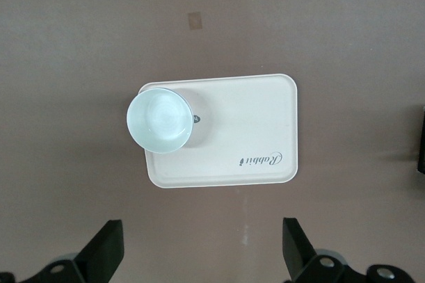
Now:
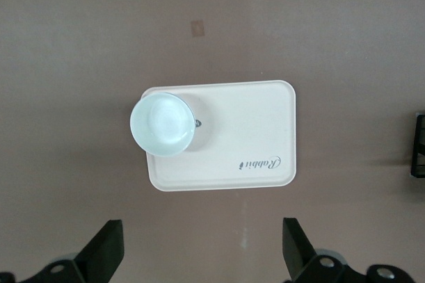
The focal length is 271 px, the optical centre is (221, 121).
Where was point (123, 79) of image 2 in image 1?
[120, 74]
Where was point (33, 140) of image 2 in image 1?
[30, 137]
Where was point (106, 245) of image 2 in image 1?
on the gripper
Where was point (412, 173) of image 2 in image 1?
[418, 169]
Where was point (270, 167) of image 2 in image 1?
[271, 163]
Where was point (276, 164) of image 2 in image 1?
[277, 160]
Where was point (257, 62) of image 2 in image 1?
[257, 56]
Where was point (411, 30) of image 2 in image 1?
[419, 19]
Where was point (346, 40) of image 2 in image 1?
[349, 31]
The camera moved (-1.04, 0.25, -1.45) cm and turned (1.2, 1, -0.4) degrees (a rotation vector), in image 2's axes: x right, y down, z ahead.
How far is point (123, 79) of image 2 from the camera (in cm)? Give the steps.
Same point in image 1: (120, 74)
Lens distortion: small
Corrected for the turn = (120, 74) rotated by (-1.2, -1, 0.4) degrees = (115, 79)
Parallax in x = 115 - 123 = -8 px, too small to triangulate
Estimated depth: about 53.5 cm
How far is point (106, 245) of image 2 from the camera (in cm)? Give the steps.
Same point in image 1: it moves with the camera, so can't triangulate
Estimated depth: about 12.8 cm
